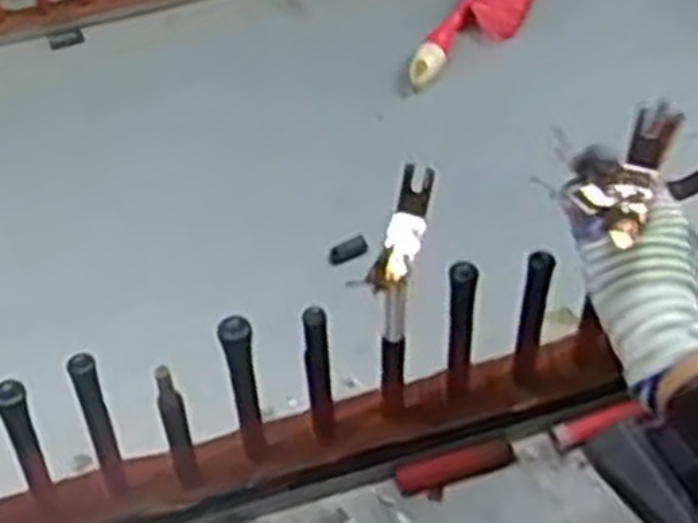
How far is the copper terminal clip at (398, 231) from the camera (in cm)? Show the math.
Edges: (427, 166), (380, 296)
Actual size ≈ 8.7 cm
Size in the image = √((427 − 380)² + (296 − 166)²) = 138 px
Focal length ≈ 1040 px
Depth = focal length × actual size ÷ size in the image = 1040 × 8.7 ÷ 138 = 65.6 cm
